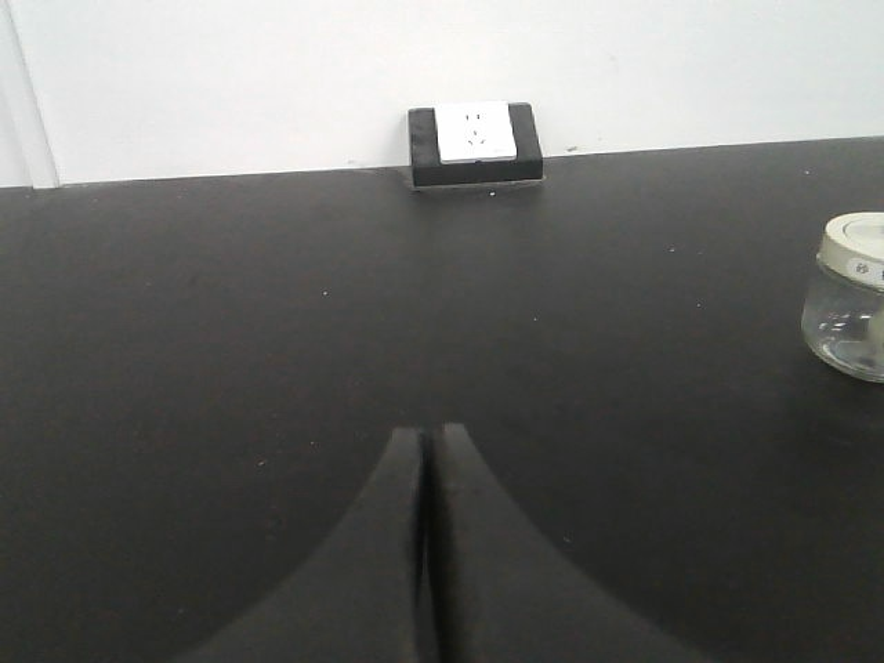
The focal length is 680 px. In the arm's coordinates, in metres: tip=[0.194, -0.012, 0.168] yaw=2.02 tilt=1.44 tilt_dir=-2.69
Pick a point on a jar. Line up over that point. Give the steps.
Jar: at (843, 321)
Where the gripper would land: below the picture
Error right in the picture: about 0.234 m
Error up in the picture: about 0.240 m
Picture right, in the arm's axes = (cos(yaw), sin(yaw)) = (cos(2.02), sin(2.02)) = (-0.434, 0.901)
Picture up, in the arm's axes = (-sin(yaw), cos(yaw)) = (-0.901, -0.434)
Move = error right * picture right + error up * picture up = 0.234 * (-0.434, 0.901) + 0.240 * (-0.901, -0.434) = (-0.318, 0.107) m
Goal = tip + move = (0.194, -0.012) + (-0.318, 0.107) = (-0.124, 0.095) m
Length of the move = sqrt((-0.318)^2 + 0.107^2) = 0.336 m
Lined up to begin with (within 0.02 m)? 0.336 >= 0.02, so no
